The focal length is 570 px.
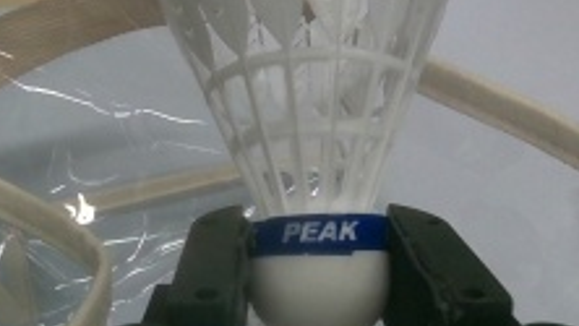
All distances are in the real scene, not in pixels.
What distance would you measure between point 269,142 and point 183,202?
0.22 metres

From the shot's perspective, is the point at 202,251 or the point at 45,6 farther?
the point at 45,6

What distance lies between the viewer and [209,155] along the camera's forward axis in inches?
12.85

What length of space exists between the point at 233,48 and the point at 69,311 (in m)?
0.22

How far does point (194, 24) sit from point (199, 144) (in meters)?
0.23

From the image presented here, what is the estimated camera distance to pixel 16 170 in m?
0.29

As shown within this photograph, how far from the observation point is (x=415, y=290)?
0.09 metres

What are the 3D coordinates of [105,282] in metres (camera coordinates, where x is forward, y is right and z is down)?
(0.131, -0.044, 0.029)

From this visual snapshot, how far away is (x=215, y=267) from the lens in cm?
8.2

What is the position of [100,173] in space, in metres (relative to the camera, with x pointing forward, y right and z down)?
(0.302, -0.103, 0.006)

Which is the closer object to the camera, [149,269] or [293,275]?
[293,275]

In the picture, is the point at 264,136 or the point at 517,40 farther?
the point at 517,40

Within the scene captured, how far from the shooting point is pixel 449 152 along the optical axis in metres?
0.38

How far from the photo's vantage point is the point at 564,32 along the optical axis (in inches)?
18.40

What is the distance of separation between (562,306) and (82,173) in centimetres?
29.5

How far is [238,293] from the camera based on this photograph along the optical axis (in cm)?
8.0

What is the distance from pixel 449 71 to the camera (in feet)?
0.49
